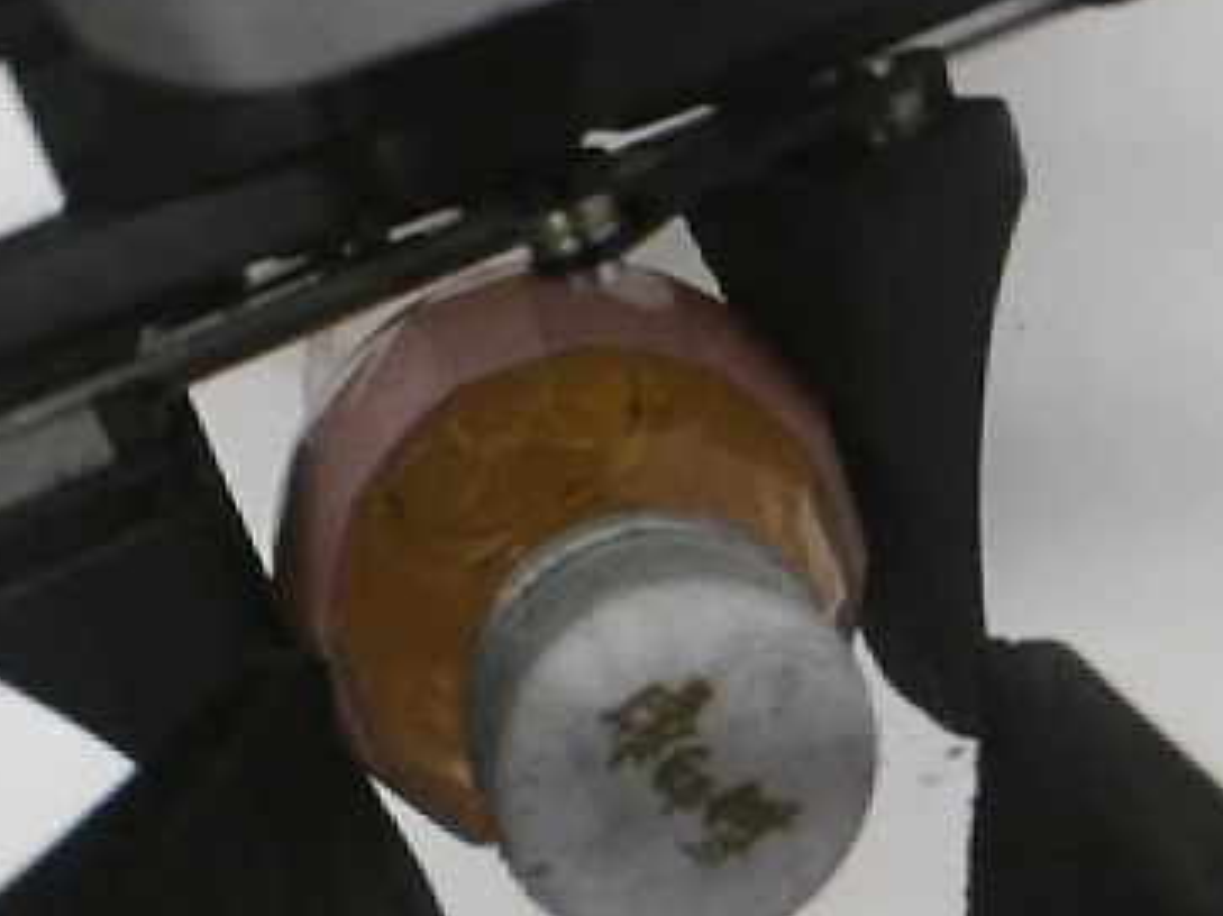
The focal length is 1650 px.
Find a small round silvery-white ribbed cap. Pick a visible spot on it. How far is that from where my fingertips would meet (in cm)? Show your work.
Where the fingertips would meet: pixel (666, 776), depth ≈ 12.1 cm
Small round silvery-white ribbed cap: pixel (668, 725), depth ≈ 11.5 cm
Ahead = object depth - fingertip depth = 11.5 - 12.1 = -0.6 cm
Right of the fingertips ≈ 0.0 cm
Down from the fingertips ≈ -0.5 cm
Distance = sqrt(ahead^2 + right^2 + down^2) = sqrt((-0.6)^2 + 0.0^2 + (-0.5)^2) = 0.8 cm
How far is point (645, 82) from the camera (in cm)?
13.8
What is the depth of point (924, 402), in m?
0.170
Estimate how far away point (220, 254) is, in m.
0.135
